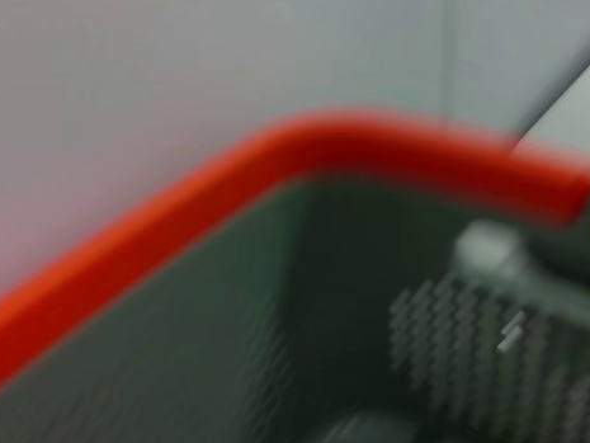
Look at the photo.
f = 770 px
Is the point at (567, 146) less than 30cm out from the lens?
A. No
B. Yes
A.
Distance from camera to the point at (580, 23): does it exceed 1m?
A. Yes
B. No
B.
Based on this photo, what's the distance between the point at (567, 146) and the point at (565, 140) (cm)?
0.8cm
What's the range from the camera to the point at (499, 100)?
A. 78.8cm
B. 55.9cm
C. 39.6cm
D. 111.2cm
B.
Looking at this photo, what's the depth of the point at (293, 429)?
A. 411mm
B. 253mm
A.
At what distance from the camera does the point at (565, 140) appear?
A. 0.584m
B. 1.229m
A.
